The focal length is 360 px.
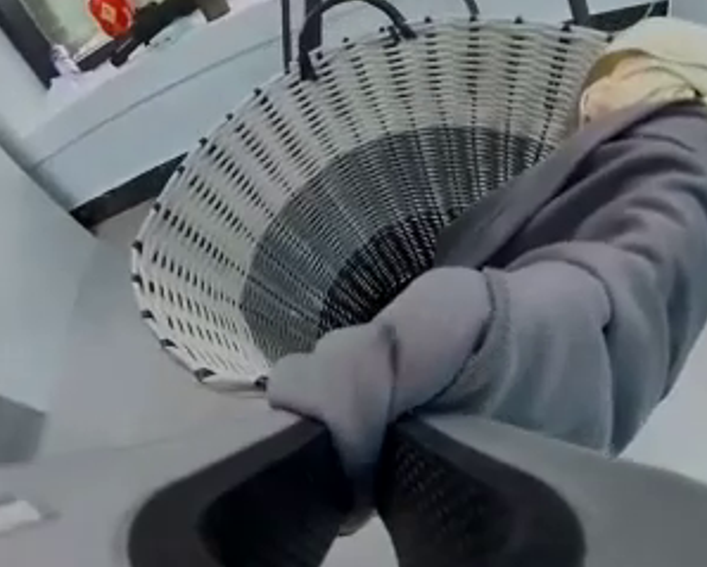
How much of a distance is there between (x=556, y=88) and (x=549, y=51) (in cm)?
4.1

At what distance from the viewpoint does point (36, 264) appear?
2.626ft

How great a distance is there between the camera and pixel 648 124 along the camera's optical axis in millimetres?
158

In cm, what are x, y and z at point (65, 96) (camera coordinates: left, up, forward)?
(85.9, 51.4, 80.3)

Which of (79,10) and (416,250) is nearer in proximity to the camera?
(416,250)

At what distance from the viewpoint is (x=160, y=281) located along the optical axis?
28.1 cm

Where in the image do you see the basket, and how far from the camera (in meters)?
[328,198], 0.473 meters

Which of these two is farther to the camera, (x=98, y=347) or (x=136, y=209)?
(x=136, y=209)

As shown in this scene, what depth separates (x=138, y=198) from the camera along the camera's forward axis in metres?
1.04

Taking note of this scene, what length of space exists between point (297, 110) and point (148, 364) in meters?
0.65

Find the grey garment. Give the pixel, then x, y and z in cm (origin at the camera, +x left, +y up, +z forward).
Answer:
(615, 269), at (-10.8, 0.3, 12.8)

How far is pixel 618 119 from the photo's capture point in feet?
0.57

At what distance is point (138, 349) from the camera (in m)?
0.77

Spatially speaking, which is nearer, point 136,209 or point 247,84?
point 247,84

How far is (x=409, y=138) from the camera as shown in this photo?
0.44m

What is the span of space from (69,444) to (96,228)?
27.56 inches

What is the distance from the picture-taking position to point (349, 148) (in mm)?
443

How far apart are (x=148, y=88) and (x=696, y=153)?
3.428 feet

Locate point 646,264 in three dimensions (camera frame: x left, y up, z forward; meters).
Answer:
(-0.127, 0.004, 0.129)
